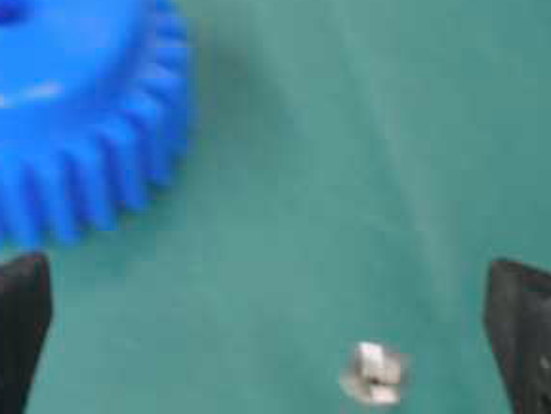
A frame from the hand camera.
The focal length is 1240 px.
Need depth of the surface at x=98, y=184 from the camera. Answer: Roughly 28.7 centimetres from the viewpoint.
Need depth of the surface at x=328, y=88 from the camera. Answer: Roughly 32.9 centimetres from the viewpoint.
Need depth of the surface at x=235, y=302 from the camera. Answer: Roughly 29.0 centimetres from the viewpoint.
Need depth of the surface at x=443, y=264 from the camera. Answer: Roughly 29.6 centimetres from the viewpoint.
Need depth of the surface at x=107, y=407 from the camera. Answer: Roughly 27.5 centimetres from the viewpoint.
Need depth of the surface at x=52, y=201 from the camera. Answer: Roughly 28.7 centimetres from the viewpoint.
